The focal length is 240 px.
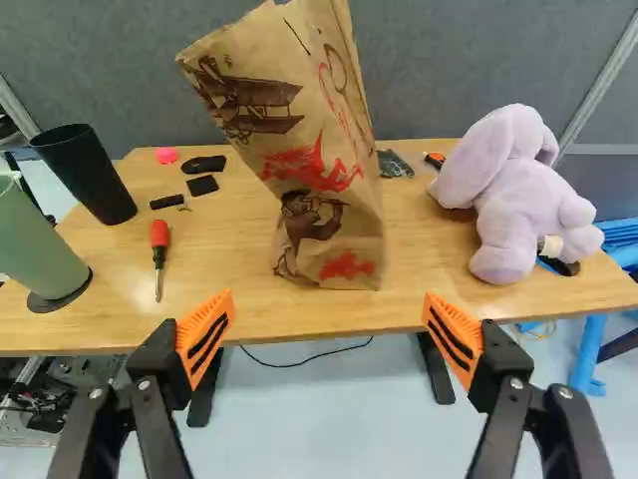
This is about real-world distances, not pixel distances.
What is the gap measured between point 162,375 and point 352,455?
0.904 meters

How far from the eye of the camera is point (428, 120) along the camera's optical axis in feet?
2.496

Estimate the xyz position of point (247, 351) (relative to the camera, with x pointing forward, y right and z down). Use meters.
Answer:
(1.002, -0.335, 0.434)

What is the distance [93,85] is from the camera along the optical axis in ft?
2.087

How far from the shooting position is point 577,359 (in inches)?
35.49

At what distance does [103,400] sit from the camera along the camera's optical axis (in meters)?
0.098

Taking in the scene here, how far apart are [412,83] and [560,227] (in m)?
0.579

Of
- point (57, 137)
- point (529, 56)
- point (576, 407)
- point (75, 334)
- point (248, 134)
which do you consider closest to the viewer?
point (576, 407)

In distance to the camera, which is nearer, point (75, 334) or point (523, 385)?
point (523, 385)

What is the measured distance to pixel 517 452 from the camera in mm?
80

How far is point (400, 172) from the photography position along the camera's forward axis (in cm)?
61.1

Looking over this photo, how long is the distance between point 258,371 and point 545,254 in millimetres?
968

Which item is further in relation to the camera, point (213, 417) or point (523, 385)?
point (213, 417)

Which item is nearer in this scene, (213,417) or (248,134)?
(248,134)

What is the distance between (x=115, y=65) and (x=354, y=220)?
81.9cm

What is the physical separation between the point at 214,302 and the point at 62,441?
8.8 cm

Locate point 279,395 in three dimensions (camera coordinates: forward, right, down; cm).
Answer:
(88.3, -17.8, 54.7)

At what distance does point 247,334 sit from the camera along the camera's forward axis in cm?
31.9

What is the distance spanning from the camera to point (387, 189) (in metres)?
0.565

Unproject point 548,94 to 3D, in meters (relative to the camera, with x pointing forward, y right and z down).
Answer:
(0.755, 0.727, -0.505)

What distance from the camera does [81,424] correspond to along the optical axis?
3.45 inches

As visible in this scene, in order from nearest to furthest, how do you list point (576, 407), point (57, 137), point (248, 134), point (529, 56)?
point (576, 407)
point (248, 134)
point (57, 137)
point (529, 56)

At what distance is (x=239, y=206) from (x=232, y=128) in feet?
1.129
